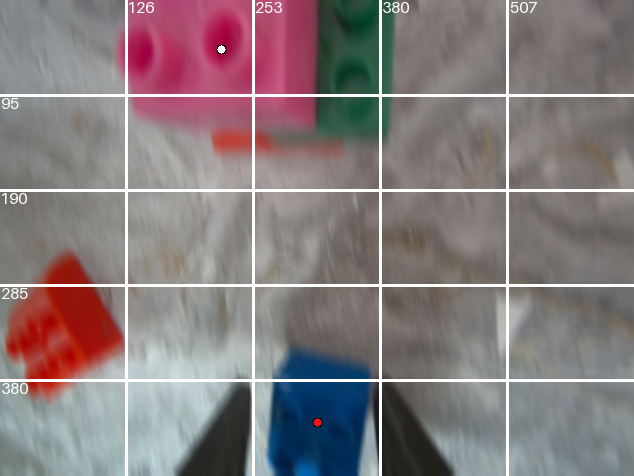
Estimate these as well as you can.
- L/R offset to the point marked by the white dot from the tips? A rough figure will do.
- Left 17 millimetres.
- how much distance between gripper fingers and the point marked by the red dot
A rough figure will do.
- About 8 millimetres.
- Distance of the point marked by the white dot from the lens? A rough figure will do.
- About 51 millimetres.
